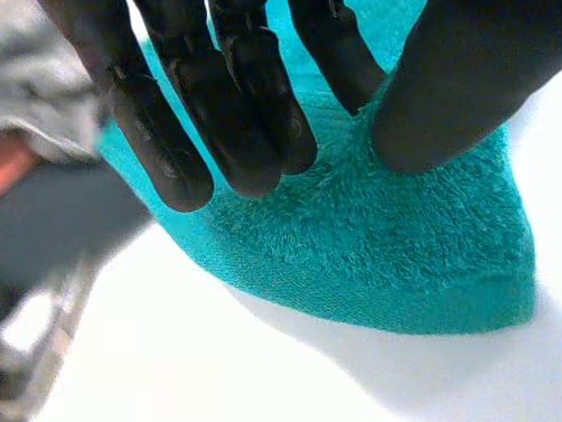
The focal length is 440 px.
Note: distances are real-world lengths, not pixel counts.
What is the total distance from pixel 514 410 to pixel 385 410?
47 mm

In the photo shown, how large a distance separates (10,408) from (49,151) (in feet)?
0.599

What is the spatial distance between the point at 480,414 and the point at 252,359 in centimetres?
10.2

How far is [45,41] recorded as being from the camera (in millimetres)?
554

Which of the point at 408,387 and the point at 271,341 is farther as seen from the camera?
the point at 271,341

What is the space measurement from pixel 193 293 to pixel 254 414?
0.076 metres

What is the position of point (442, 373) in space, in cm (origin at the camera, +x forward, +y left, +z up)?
(17.1, -6.4, -6.4)

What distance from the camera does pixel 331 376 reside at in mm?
190

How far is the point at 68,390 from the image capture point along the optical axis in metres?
0.259

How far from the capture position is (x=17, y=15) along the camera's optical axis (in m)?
0.614

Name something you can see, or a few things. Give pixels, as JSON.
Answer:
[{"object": "green towel", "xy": [386, 244]}]

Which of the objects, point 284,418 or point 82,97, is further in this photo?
point 82,97

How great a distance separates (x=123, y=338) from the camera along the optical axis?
0.259 metres

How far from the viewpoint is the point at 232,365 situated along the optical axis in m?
0.217

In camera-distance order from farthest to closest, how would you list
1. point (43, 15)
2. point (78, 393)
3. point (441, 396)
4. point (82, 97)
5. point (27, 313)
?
point (43, 15)
point (82, 97)
point (27, 313)
point (78, 393)
point (441, 396)

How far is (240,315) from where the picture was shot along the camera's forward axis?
0.227m

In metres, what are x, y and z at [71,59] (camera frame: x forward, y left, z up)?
(0.465, 0.221, 0.159)

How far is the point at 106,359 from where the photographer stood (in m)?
0.257
